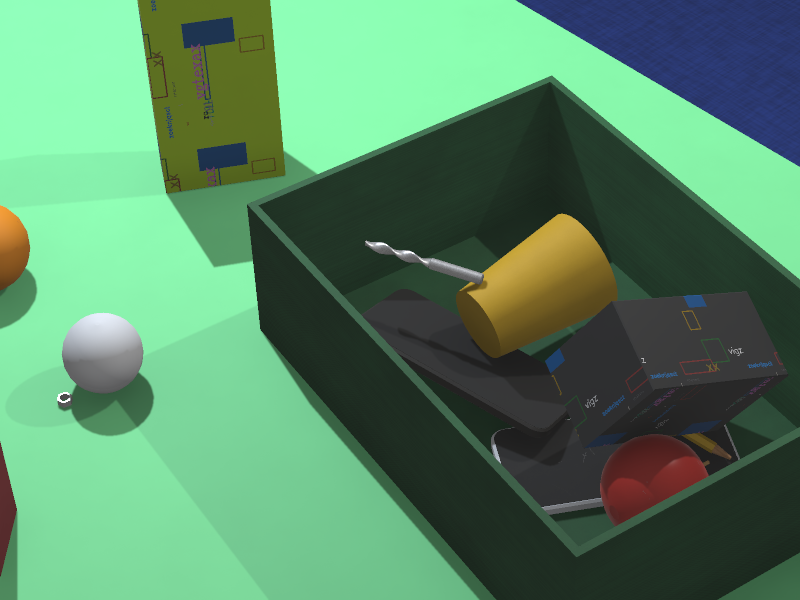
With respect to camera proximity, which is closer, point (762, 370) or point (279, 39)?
point (762, 370)

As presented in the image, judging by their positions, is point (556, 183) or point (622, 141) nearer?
point (622, 141)

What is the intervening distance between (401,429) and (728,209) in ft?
1.27

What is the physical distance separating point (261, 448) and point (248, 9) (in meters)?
0.34

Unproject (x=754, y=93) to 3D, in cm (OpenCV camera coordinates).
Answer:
(54.8, -31.9, 300.9)

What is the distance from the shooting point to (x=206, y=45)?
1.46 m

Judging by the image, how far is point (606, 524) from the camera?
1.28 meters

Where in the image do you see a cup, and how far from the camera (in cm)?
(538, 288), 132.7 cm

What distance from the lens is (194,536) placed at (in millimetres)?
1283

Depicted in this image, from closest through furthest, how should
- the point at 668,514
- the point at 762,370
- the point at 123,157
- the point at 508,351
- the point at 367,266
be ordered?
the point at 668,514
the point at 762,370
the point at 508,351
the point at 367,266
the point at 123,157

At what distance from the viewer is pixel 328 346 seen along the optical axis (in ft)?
4.32

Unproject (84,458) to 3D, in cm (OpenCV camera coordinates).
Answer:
(-21.7, 10.9, 133.7)

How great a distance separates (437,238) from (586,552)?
16.31 inches

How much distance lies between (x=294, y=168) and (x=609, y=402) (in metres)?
0.44

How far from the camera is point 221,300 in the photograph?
145.1 cm

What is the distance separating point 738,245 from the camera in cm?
130.8

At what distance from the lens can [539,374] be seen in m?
1.36

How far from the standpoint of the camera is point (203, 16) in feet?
4.73
